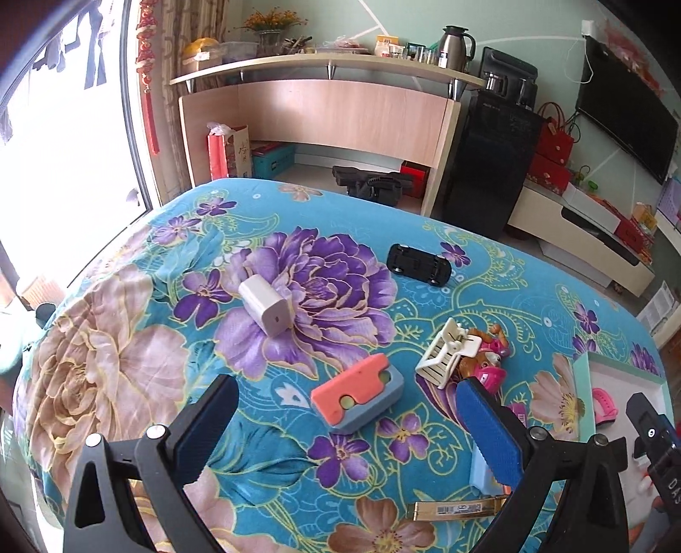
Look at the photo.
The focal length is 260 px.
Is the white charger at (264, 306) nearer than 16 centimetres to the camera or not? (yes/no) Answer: no
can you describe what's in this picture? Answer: several small objects, including a white block-like item, a coral-and-blue piece and a little toy chair with a doll-like figure, are spread over a bright floral cloth. dark gripper jaws reach in from the bottom edge. behind them are a curved wooden counter, a black fridge-like cabinet and a wall-mounted screen, with a bright window on the left.
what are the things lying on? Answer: they're on a blue cloth with big purple and beige flowers, in what looks like a room in a home.
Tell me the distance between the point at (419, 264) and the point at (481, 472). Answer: 22.0 centimetres
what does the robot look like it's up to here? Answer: it looks like it's getting ready to pick up or sort the small items, maybe into the box on the right.
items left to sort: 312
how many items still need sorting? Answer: there are 312 items left to sort.
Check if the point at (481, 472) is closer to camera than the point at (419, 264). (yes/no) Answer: yes
